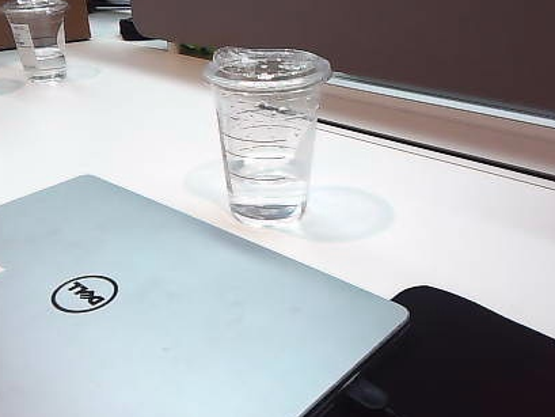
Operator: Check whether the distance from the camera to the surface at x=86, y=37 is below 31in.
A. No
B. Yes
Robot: A
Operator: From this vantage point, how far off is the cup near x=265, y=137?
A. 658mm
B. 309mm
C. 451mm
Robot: C
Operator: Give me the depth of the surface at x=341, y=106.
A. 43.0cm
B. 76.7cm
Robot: B
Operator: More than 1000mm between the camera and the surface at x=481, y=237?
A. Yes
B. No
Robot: B
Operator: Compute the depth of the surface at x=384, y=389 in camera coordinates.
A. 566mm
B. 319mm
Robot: B
